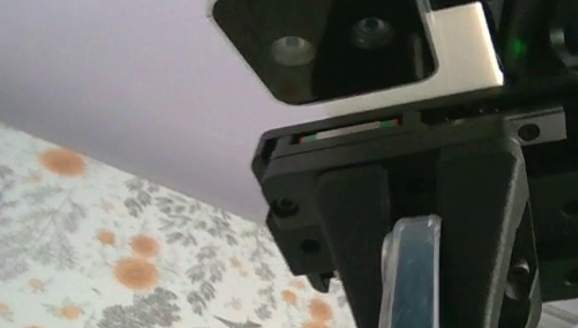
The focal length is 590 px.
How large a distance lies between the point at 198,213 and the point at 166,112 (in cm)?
13.0

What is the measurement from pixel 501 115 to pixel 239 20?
7.5 centimetres

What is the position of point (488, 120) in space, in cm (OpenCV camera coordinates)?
(5.3, -1.2, 15.0)

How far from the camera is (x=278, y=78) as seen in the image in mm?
139

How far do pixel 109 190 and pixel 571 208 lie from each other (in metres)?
0.59

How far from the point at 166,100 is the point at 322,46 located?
2.054 ft

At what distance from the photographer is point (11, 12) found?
70.6 cm

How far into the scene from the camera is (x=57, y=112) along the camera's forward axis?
0.76 metres

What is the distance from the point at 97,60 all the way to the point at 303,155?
60.7cm

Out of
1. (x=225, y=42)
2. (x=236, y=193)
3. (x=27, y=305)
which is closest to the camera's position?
(x=27, y=305)

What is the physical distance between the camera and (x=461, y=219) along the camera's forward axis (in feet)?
0.43

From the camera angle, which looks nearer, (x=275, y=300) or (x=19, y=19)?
(x=275, y=300)

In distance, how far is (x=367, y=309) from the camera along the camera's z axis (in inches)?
5.06

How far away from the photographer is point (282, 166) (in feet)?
0.54

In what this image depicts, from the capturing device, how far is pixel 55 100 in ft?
2.47

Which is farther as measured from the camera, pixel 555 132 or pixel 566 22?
pixel 566 22

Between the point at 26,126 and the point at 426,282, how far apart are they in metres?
0.75

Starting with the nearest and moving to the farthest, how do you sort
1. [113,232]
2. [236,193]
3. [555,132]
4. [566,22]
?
[555,132], [566,22], [113,232], [236,193]

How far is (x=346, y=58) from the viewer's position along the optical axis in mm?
130

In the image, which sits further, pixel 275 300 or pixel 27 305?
pixel 275 300

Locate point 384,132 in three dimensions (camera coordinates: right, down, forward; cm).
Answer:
(2.7, -0.9, 16.1)

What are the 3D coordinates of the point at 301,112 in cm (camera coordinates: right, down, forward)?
(1.7, -6.1, 71.8)

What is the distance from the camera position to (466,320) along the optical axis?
4.56 inches
